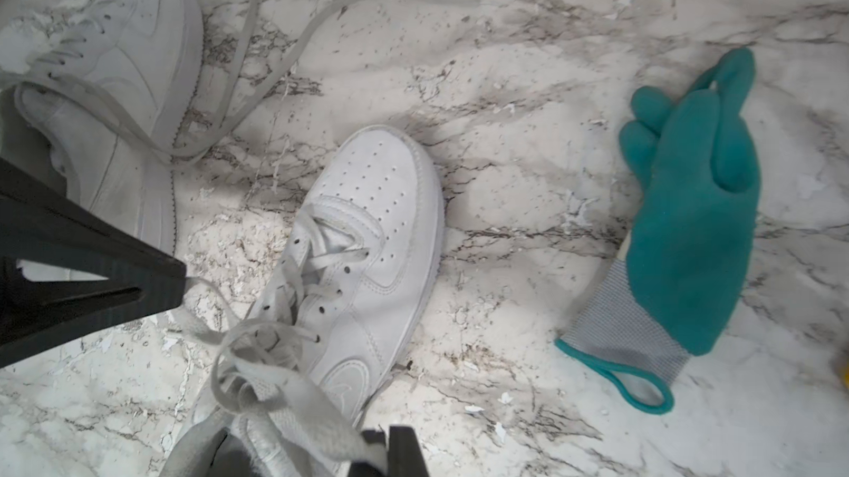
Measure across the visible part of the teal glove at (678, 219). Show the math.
Physical size: about 20.5 cm
Edge pixels: (624, 396), (730, 51)
Size in pixels = sqrt((730 - 624)^2 + (396 - 51)^2) = 361 px
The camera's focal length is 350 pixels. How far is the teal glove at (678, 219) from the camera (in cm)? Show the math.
Distance from the camera = focal length * physical size / size in pixels = 350 * 20.5 / 361 = 19.9 cm
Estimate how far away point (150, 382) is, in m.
0.29
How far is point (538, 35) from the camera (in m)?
0.27
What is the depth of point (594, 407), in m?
0.23
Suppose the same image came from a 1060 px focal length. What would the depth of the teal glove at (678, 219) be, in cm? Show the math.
Distance from the camera = focal length * physical size / size in pixels = 1060 * 20.5 / 361 = 60.2 cm
